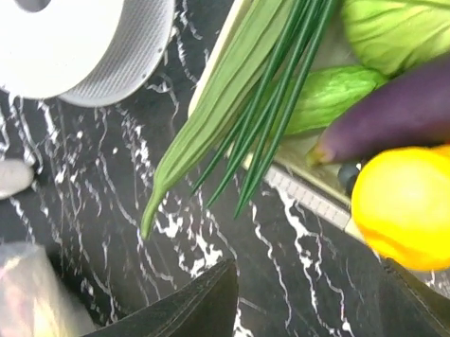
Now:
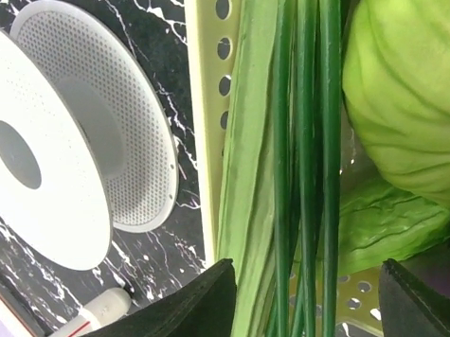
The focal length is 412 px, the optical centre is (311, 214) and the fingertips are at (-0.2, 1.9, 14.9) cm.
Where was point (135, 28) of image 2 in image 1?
out of view
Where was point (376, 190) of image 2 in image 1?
[334, 66]
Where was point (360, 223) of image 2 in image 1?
[316, 83]
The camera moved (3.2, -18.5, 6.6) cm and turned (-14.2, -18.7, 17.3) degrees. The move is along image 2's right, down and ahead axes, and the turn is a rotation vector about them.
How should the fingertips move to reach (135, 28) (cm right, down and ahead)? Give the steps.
In image 1: out of view, so can't triangulate
Depth ~ 27.2 cm
Right of the camera = (x - centre x) * depth / focal length = (135 - 311) * 27.2 / 412 = -11.6 cm
Down from the camera = (y - centre y) * depth / focal length = (28 - 214) * 27.2 / 412 = -12.3 cm
Offset = (right, down, depth) - fingertips = (-11.6, -12.3, 27.2) - (-0.2, 1.9, 14.9) = (-11.4, -14.2, 12.3) cm
Would the fingertips close on that exact spot? no
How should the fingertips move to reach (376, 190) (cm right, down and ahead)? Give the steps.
In image 1: (334, 66)
Lens distortion: small
Without the rotation = (334, 66) rotated by (14.2, 18.7, -17.3) degrees = (414, -99)
Disparity in y = -99 - 190 = -289 px
Pixels from centre = -99 - 214 = -313 px
Depth = (focal length * move down - pixels from centre * move ahead) / disparity = (412 * (-18.5) - (-313) * 6.6) / (-289) = (-7622 - (-2065.8)) / (-289) = -5556.2 / (-289) = 19.2 cm
Right of the camera = (x - centre x) * depth / focal length = (376 - 311) * 19.2 / 412 = 3.0 cm
Down from the camera = (y - centre y) * depth / focal length = (190 - 214) * 19.2 / 412 = -1.1 cm
Offset = (right, down, depth) - fingertips = (3.0, -1.1, 19.2) - (-0.2, 1.9, 14.9) = (3.2, -3.0, 4.3) cm
Would the fingertips close on that exact spot? no
